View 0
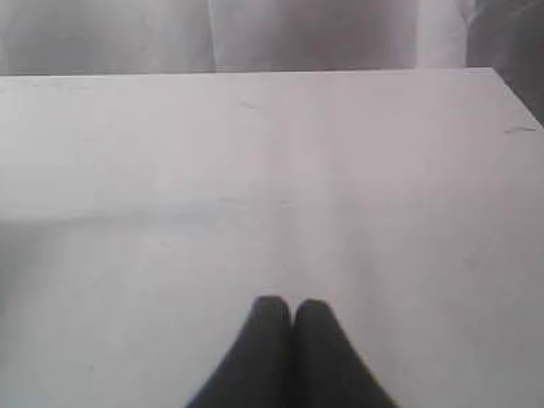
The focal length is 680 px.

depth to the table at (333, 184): 540 millimeters
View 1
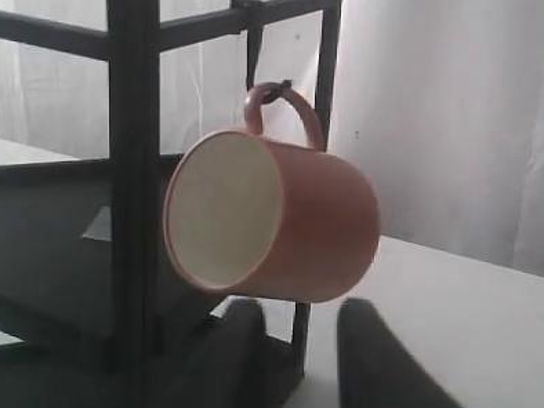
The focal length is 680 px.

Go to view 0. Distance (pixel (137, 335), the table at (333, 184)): 209 millimeters
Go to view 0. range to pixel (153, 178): 556 millimeters
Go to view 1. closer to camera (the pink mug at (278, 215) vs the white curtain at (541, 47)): the pink mug
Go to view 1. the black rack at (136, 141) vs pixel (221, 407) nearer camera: pixel (221, 407)
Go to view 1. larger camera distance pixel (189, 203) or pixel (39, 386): pixel (39, 386)
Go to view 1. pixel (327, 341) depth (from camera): 100 millimeters
